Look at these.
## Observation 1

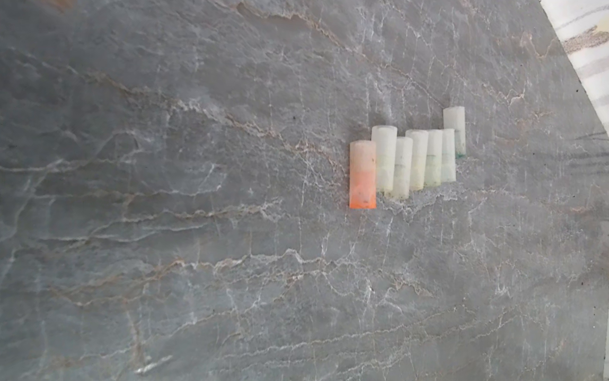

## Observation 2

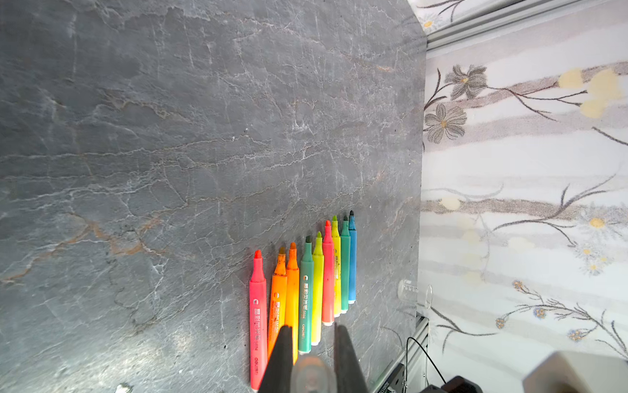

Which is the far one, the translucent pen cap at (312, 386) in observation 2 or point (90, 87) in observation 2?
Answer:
Point (90, 87) in observation 2 is the farther one.
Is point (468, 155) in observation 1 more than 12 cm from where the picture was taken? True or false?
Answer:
true
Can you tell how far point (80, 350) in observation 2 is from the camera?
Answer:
Roughly 13.5 cm.
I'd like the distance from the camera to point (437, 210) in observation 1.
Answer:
The depth is 25.9 cm.
